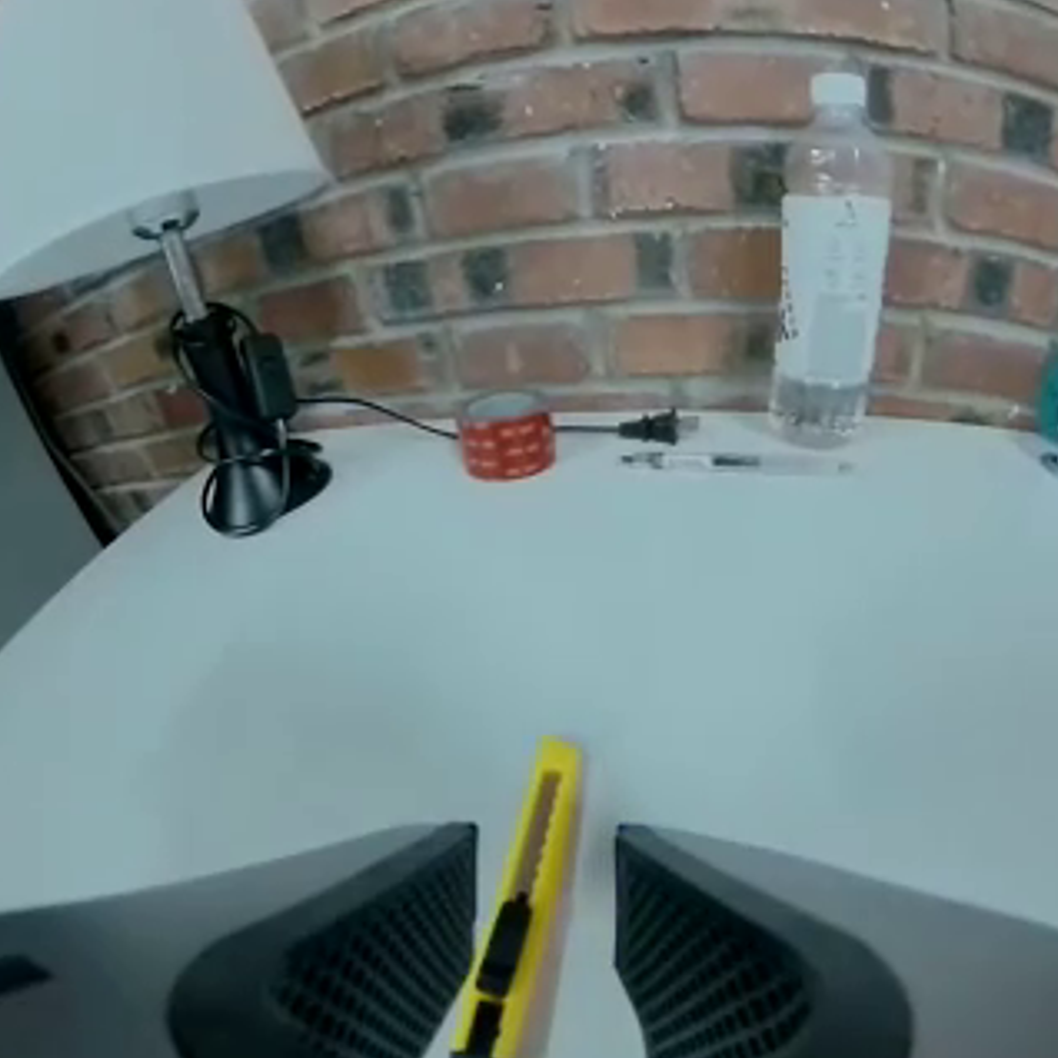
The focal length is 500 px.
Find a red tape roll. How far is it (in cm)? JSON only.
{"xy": [507, 440], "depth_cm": 30.0}
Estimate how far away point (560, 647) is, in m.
0.20
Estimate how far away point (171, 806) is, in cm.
15.9
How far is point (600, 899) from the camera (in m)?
0.13
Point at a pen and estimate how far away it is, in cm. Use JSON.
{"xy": [700, 460], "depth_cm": 30.0}
